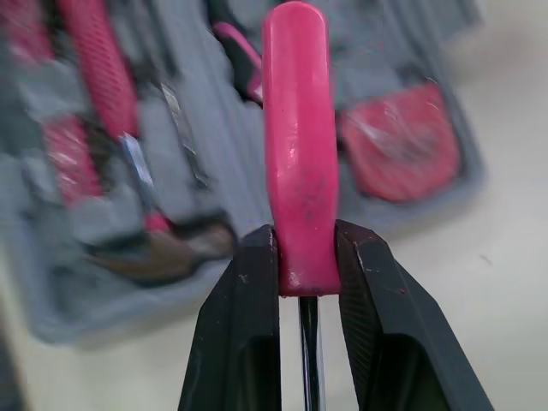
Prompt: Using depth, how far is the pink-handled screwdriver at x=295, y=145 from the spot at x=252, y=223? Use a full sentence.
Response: Measured point to point, the pink-handled screwdriver at x=295, y=145 and the spot at x=252, y=223 are 8.9 centimetres apart.

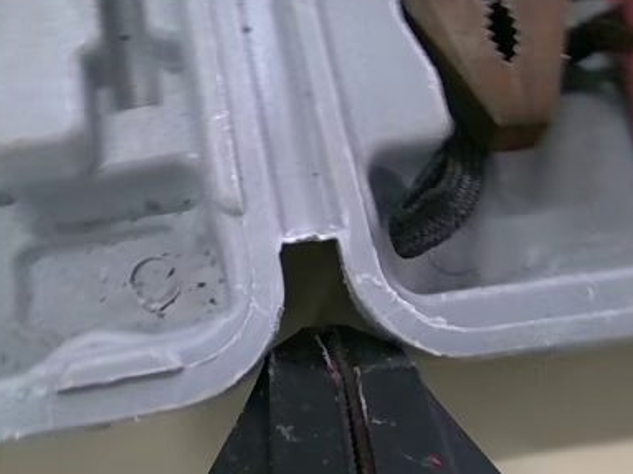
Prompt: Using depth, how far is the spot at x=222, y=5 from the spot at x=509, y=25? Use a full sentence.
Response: Measured point to point, the spot at x=222, y=5 and the spot at x=509, y=25 are 4.3 centimetres apart.

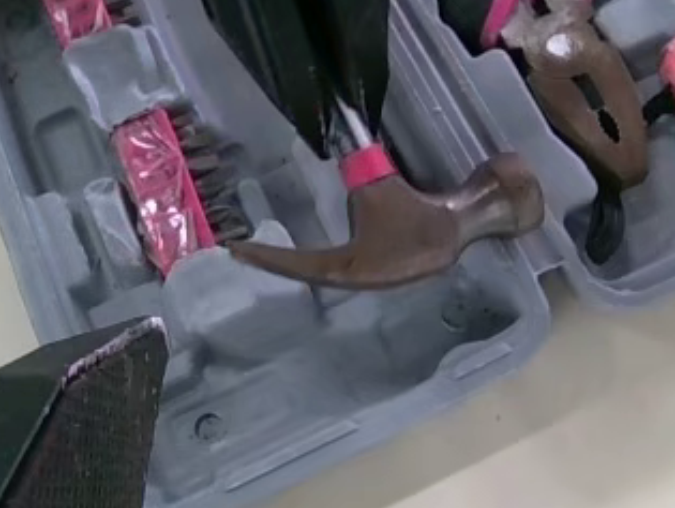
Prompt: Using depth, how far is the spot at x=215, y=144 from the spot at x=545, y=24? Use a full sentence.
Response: Measured point to point, the spot at x=215, y=144 and the spot at x=545, y=24 are 10.1 centimetres apart.

